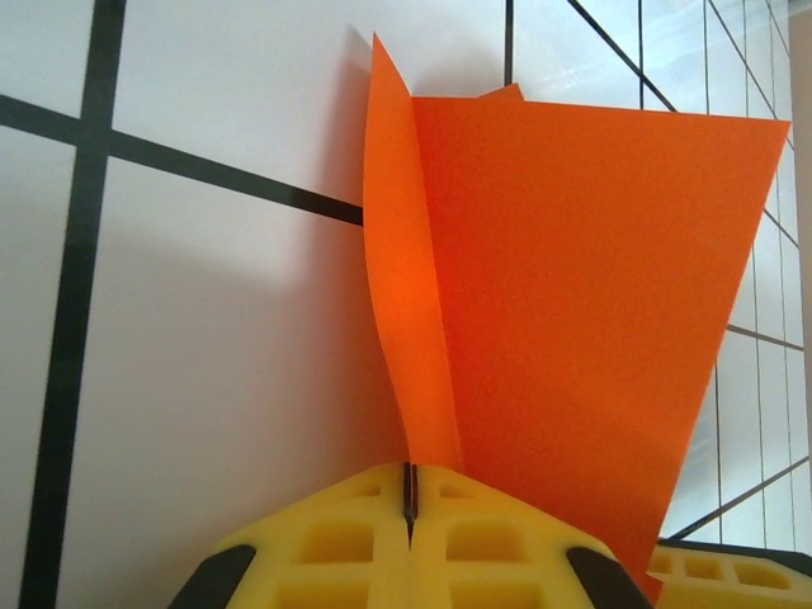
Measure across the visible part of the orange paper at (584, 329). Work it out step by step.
Physical size: about 6.7 cm
Endpoints: (371, 286), (714, 356)
Size in pixels = sqrt((714 - 371)^2 + (356 - 286)^2) = 350 px
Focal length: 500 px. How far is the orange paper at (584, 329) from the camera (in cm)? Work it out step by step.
Depth = focal length * physical size / size in pixels = 500 * 6.7 / 350 = 9.6 cm
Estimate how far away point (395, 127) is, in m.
0.106
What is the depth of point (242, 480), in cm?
8.3
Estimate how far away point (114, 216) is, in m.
0.072
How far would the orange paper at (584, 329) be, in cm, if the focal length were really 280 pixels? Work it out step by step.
Depth = focal length * physical size / size in pixels = 280 * 6.7 / 350 = 5.4 cm
